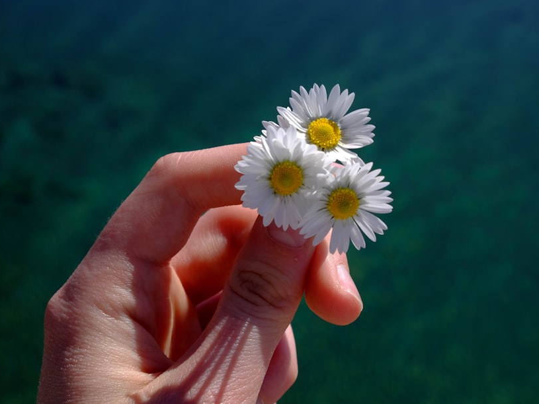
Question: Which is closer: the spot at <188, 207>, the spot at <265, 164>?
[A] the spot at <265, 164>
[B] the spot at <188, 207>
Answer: A

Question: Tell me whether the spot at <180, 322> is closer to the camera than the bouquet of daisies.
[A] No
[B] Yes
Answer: A

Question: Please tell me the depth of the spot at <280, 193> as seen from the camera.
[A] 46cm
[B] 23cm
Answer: B

